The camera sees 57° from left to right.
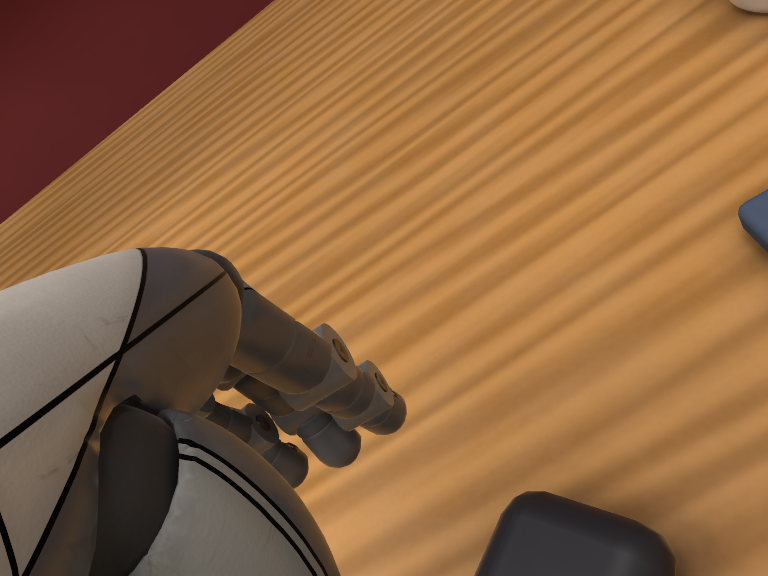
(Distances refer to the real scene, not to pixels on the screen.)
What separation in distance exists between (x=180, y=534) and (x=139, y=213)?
0.667 metres

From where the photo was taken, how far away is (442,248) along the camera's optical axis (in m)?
0.402

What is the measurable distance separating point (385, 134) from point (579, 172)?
0.184 metres

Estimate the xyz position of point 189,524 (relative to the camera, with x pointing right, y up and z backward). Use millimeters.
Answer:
(-22, -27, -80)

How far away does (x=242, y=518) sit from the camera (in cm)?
8.5

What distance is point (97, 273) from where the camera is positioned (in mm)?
104

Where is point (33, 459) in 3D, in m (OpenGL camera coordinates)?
(-0.034, -0.016, -0.068)

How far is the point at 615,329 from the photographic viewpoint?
30.3cm

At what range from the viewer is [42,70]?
1287 mm

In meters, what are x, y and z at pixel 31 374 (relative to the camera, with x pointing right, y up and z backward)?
(-0.037, -0.009, -0.075)

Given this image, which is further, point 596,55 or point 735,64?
point 596,55

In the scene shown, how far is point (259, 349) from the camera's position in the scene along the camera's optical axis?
6.01 inches

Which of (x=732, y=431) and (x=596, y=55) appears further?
(x=596, y=55)

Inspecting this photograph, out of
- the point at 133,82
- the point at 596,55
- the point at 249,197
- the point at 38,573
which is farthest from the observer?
the point at 133,82

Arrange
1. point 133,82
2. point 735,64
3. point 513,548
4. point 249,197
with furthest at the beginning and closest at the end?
point 133,82, point 249,197, point 735,64, point 513,548

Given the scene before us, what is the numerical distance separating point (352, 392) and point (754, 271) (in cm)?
18.5

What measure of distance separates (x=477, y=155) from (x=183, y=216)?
0.309m

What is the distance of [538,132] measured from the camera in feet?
1.374

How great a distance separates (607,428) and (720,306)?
6.7 cm

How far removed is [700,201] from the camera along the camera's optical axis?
320mm

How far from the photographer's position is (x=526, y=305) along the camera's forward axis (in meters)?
0.340

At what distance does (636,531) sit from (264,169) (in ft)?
1.499

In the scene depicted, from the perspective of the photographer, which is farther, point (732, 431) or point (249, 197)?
point (249, 197)
